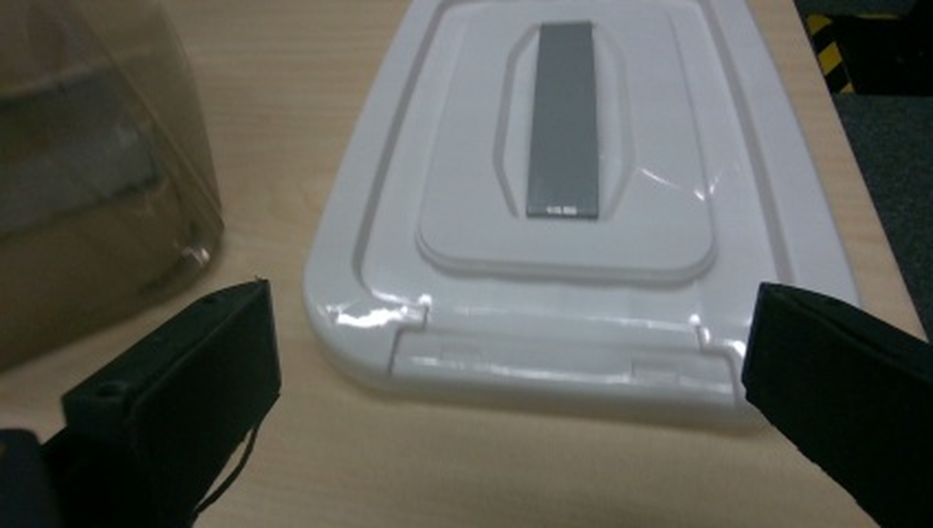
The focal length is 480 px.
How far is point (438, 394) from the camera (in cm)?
14.2
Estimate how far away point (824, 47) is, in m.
1.22
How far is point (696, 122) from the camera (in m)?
0.19
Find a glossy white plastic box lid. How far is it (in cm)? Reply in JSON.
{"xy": [478, 302], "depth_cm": 15.2}
